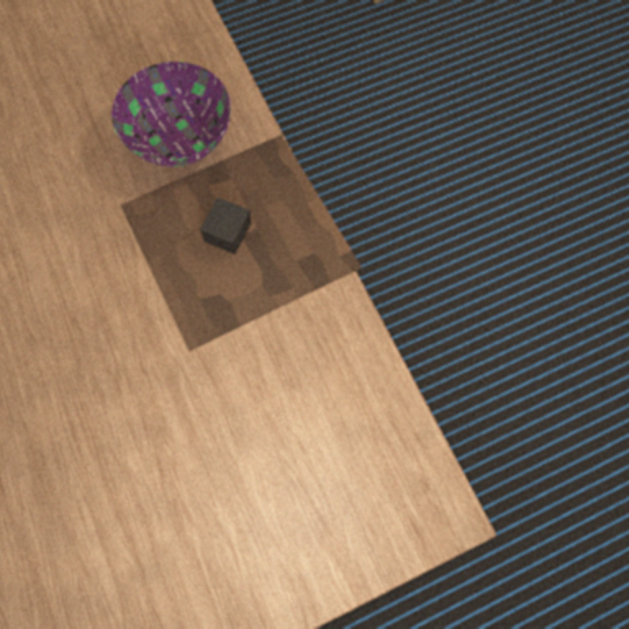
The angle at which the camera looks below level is 71°.
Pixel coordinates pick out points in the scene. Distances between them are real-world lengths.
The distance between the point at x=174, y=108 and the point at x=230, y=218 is 11 inches.
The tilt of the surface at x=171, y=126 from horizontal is 0°.
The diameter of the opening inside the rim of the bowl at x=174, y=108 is 8 inches.
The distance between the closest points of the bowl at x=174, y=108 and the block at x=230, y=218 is 3 inches.
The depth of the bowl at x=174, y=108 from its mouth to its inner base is 3 inches.
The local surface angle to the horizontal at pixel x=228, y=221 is 0°.
